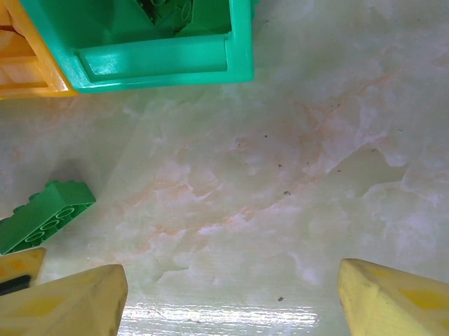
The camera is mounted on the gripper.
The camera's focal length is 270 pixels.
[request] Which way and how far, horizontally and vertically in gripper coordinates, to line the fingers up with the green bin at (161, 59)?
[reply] Left 4.1 centimeters, then up 6.3 centimeters.
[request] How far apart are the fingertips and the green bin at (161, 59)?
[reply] Around 13.1 centimeters.
